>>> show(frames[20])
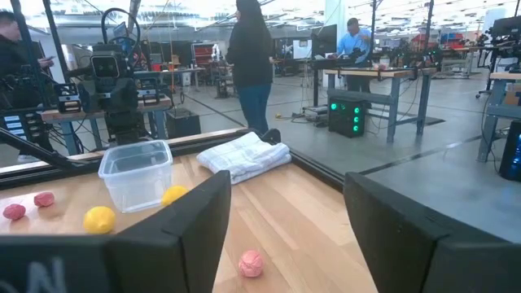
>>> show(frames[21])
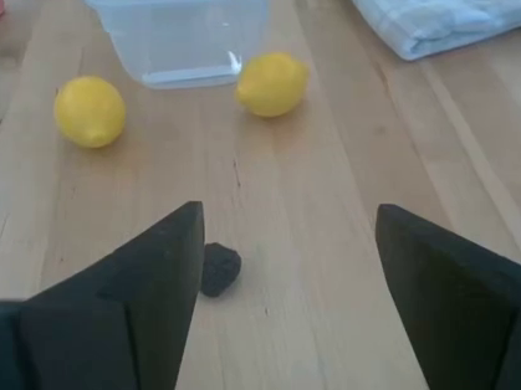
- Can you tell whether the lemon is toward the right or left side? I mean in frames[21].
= left
